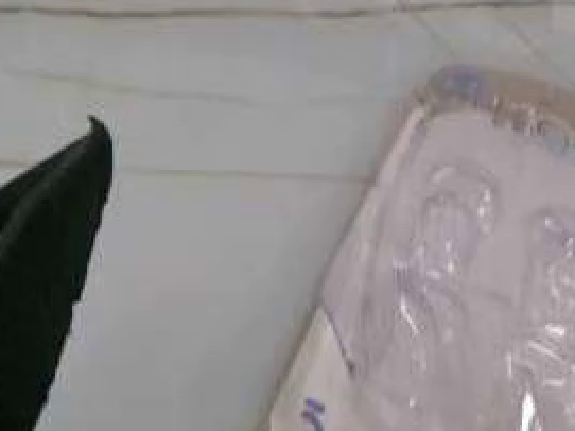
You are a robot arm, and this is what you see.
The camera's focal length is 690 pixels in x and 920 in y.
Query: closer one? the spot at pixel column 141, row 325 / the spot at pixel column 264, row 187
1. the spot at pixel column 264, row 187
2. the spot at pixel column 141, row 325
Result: 2
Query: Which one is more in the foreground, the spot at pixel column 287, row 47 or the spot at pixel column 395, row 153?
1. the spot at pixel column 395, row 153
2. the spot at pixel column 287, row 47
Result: 1
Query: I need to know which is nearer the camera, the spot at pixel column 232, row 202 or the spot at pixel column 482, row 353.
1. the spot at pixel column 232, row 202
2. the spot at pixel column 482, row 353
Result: 2
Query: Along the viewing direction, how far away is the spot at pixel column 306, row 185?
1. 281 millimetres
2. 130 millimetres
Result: 1
